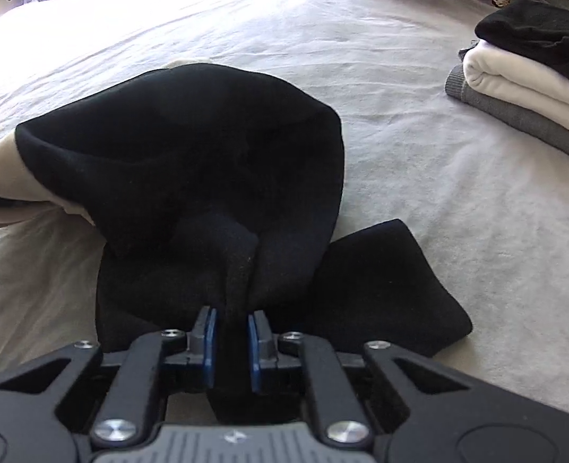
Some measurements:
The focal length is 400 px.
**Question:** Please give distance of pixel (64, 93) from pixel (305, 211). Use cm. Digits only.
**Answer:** 48

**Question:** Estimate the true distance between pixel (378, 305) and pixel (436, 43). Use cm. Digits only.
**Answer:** 48

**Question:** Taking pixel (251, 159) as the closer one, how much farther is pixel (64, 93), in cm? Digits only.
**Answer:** 27

